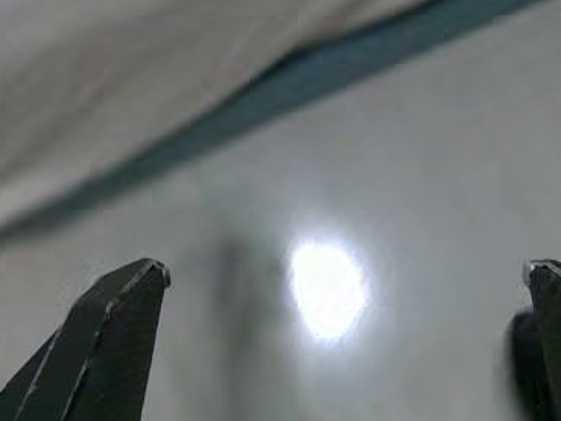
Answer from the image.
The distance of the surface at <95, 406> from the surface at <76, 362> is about 0.6 centimeters.
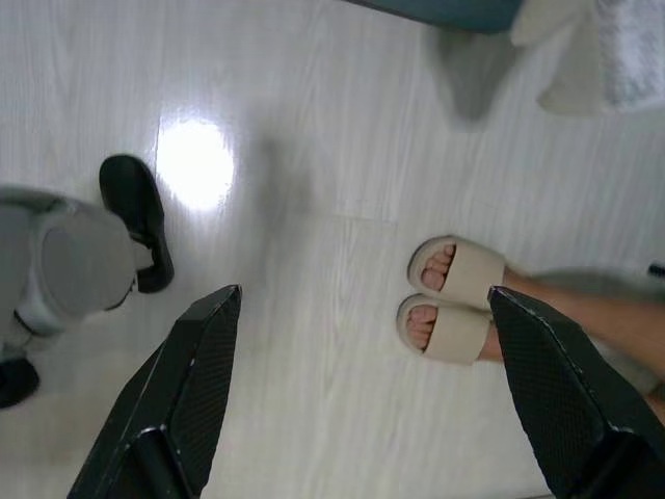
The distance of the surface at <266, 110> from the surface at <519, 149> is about 38.7 centimeters.
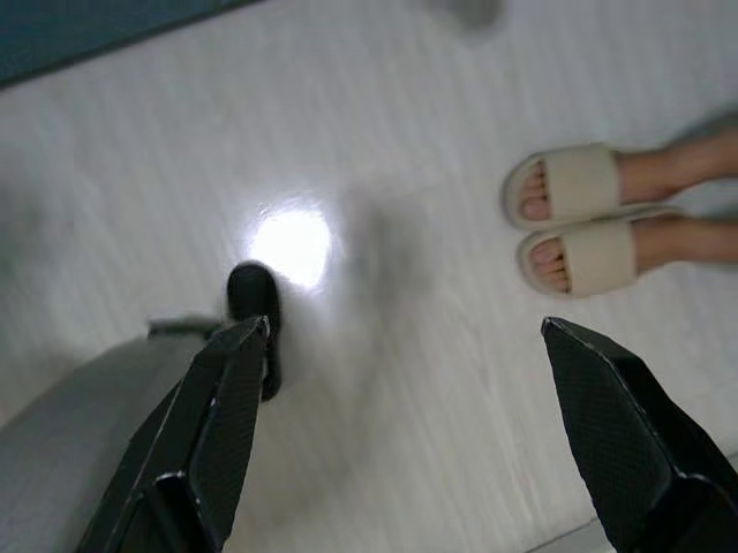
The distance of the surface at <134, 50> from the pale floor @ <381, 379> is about 57.0 centimeters.
